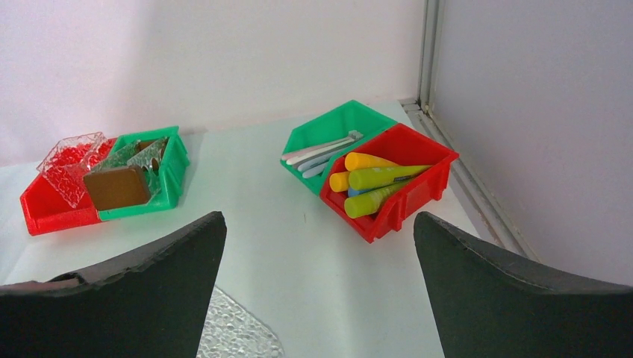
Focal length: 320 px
Which one is closer up, the red bin at <422, 159> or the surface at <82, 342>? -> The surface at <82, 342>.
I'm checking: the green bin at <298, 134> further than 30 centimetres from the camera? -> Yes.
Along the viewing direction, how far away is the surface at <111, 180>? No need to be exact. Say it as you would aloud. -> Forty-seven centimetres.
please estimate depth for the surface at <574, 57>
No need to be exact. Say it as you would aloud. -> Thirty-six centimetres.
What's the front-to-back distance from the surface at <494, 159> to the surface at <80, 81>, relative to the camera? No need to be exact. Say it as you would aloud. -> Twelve centimetres.
